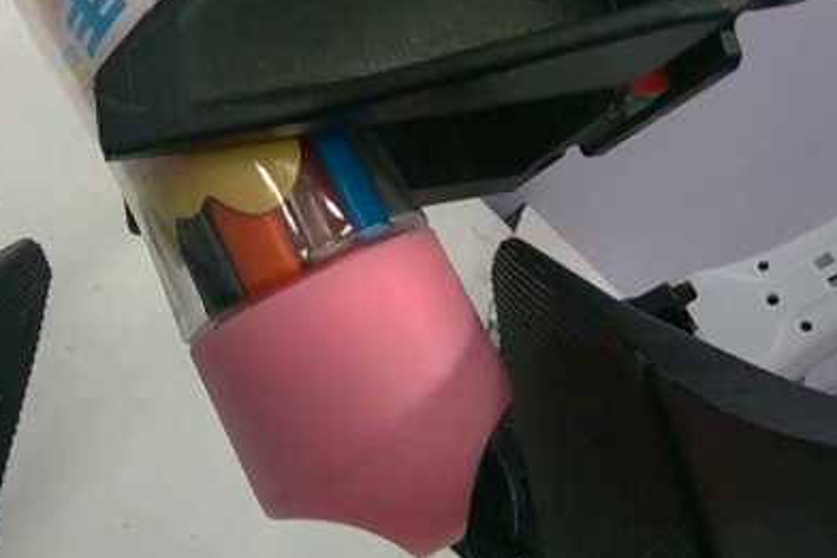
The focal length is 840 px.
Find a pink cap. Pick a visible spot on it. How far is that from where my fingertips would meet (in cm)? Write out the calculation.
Where the fingertips would meet: pixel (259, 302), depth: about 14.8 cm
Pink cap: pixel (357, 383), depth: about 10.5 cm
Ahead = object depth - fingertip depth = 10.5 - 14.8 = -4.3 cm
Right of the fingertips: about 1.5 cm
Down from the fingertips: about 0.3 cm
Total distance = sqrt(ahead^2 + right^2 + down^2) = sqrt((-4.3)^2 + 1.5^2 + 0.3^2) = 4.6 cm
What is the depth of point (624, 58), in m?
0.111
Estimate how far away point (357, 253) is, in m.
0.110
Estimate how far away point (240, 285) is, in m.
0.112
